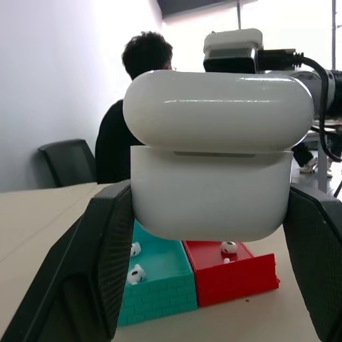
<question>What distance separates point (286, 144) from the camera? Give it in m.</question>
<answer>0.076</answer>
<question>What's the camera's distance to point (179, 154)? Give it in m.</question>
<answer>0.085</answer>
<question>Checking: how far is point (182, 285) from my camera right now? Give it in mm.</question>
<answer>235</answer>
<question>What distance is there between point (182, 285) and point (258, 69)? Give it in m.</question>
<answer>0.186</answer>
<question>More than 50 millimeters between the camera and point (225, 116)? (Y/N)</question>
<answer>Y</answer>
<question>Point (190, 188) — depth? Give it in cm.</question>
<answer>8.5</answer>
